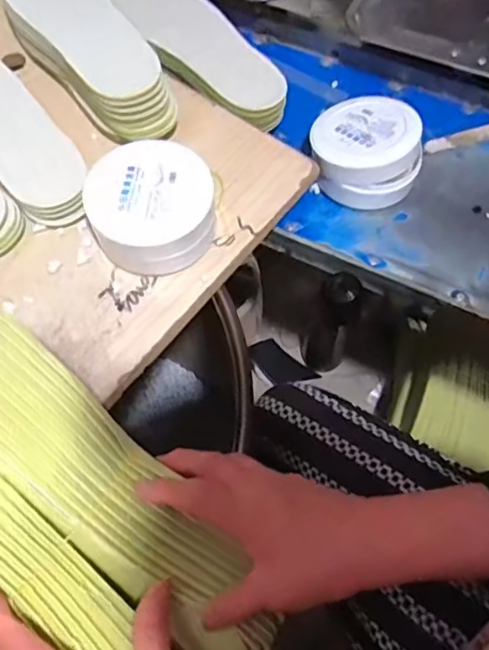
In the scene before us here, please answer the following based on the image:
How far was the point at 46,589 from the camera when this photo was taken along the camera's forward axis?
31.2 cm

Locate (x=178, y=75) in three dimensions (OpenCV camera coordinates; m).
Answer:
(-0.067, -0.252, 0.571)

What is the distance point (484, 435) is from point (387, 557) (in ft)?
1.755

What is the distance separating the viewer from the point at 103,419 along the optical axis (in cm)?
34.4

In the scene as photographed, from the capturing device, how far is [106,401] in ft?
1.408

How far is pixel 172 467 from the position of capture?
357 millimetres

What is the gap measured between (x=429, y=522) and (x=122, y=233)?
294 mm

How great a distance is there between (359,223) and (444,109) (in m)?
0.205

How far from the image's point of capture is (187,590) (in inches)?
12.70

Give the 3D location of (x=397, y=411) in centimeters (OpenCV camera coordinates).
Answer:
(24.8, 14.1, 90.5)

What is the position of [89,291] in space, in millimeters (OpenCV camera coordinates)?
(-129, -28, 467)

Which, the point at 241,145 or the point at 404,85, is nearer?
the point at 241,145

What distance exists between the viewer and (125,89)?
1.630 feet

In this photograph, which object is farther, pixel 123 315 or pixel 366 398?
pixel 366 398

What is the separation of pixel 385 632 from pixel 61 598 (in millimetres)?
246

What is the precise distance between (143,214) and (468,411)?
574 mm

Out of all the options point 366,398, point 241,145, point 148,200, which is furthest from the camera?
point 366,398

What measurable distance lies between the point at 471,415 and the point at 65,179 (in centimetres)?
61.8

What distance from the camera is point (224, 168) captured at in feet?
1.734

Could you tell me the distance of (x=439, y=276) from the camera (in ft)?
1.720

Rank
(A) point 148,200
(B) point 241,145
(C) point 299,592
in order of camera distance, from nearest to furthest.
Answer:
(C) point 299,592 → (A) point 148,200 → (B) point 241,145

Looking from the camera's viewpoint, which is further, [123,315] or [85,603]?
[123,315]

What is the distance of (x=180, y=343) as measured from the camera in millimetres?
913
